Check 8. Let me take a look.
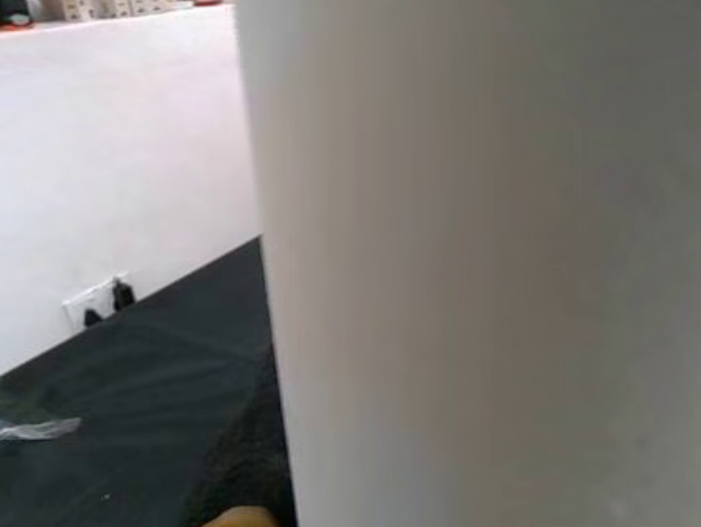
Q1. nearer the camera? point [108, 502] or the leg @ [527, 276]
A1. leg @ [527, 276]

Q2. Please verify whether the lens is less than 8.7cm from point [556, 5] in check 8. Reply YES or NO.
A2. YES

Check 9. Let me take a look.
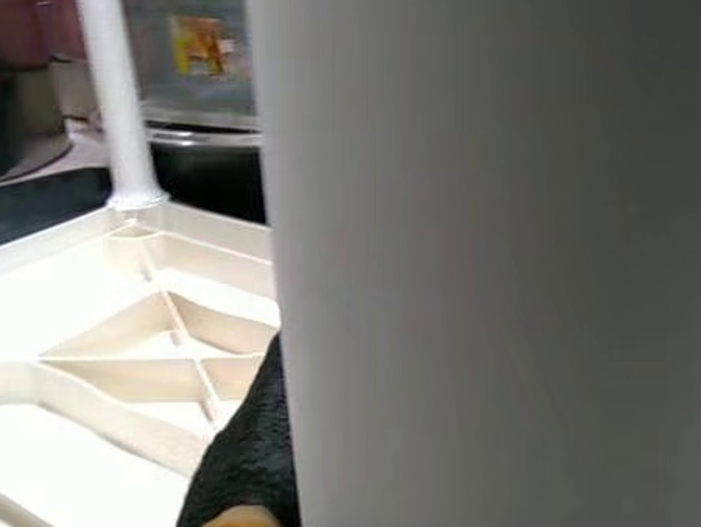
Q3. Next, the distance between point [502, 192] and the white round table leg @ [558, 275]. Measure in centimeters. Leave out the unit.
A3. 0.8

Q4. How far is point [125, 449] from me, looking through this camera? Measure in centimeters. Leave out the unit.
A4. 25.8

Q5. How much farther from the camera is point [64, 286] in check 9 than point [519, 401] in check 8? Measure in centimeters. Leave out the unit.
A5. 33.1

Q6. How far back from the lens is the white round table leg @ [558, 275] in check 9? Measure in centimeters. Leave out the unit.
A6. 4.7

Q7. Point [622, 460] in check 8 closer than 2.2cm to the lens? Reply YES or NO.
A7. NO

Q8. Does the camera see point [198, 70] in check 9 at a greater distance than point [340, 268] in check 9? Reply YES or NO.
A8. YES

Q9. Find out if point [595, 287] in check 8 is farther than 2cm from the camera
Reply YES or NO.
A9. YES

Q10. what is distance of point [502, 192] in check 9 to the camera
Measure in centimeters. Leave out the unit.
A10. 4.5

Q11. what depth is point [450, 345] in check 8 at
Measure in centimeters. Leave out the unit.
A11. 5.1

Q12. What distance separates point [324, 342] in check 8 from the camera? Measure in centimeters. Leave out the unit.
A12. 5.7

